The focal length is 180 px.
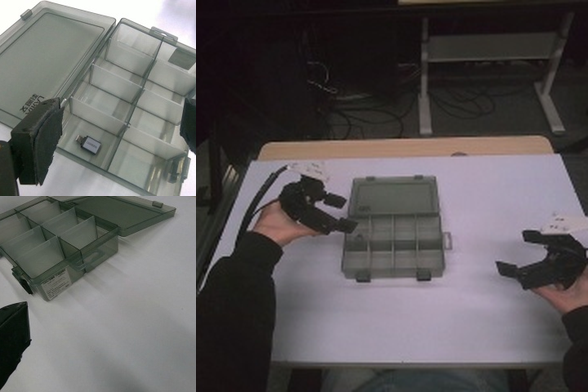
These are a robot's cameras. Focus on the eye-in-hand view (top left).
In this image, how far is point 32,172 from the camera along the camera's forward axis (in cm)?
7.1

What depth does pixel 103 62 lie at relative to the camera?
253mm

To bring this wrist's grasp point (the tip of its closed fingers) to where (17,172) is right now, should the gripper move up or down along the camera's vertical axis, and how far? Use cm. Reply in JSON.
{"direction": "down", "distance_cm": 2.1}

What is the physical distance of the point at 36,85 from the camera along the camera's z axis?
0.22 meters

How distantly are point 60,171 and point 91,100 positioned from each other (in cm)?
8.8

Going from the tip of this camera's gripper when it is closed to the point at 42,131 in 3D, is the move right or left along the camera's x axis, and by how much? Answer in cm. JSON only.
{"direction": "left", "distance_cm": 3.8}

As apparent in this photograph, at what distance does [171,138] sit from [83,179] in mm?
115

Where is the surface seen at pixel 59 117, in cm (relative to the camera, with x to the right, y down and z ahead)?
(-2.1, 1.0, 9.5)

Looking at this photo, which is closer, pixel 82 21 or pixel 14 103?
pixel 14 103

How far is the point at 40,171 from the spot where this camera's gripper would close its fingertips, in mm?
60

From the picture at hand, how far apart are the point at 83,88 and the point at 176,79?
4.78 inches

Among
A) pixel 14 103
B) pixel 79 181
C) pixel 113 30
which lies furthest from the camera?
pixel 113 30

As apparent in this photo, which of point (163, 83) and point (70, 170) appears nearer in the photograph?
point (70, 170)

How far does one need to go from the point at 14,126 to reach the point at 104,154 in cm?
10.0

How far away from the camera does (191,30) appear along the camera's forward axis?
1.037 feet

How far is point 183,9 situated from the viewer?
1.130 ft

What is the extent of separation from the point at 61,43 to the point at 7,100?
4.33 inches

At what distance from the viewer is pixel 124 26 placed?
24.7 cm

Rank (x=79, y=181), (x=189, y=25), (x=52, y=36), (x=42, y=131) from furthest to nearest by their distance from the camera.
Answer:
(x=189, y=25)
(x=52, y=36)
(x=79, y=181)
(x=42, y=131)

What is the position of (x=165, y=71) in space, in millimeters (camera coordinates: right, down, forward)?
(86, -34, 221)

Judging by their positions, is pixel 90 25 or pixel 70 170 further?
pixel 90 25

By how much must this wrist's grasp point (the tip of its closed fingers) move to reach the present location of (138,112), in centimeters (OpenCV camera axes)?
(3.6, 1.2, 11.1)

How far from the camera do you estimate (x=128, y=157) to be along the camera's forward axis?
0.20 metres

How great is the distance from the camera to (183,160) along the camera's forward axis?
0.547 feet

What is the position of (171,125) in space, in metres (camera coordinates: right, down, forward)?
(0.092, 0.035, 0.219)

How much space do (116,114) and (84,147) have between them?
5.7cm

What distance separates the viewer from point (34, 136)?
0.07 meters
